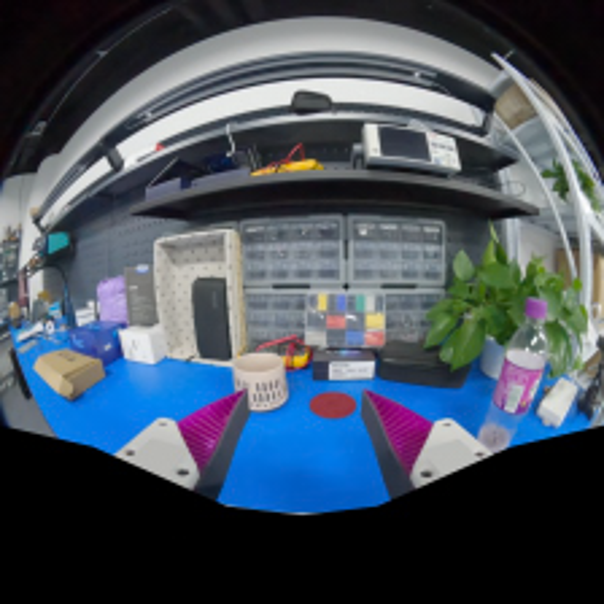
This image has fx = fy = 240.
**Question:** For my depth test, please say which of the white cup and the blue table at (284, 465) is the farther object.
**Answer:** the white cup

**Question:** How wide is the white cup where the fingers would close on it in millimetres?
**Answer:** approx. 90 mm

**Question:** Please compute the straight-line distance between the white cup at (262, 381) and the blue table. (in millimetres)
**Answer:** approx. 146 mm

